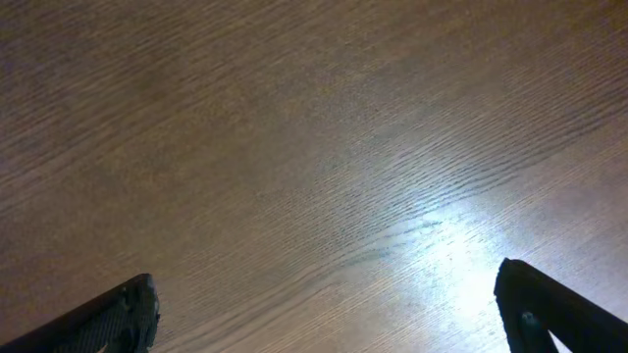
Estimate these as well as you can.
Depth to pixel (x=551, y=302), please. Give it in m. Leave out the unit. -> 0.067
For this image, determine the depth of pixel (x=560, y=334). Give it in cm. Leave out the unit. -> 6.5
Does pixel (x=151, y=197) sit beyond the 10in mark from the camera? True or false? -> False
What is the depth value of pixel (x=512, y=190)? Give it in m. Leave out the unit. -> 0.267
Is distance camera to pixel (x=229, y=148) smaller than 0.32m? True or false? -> True
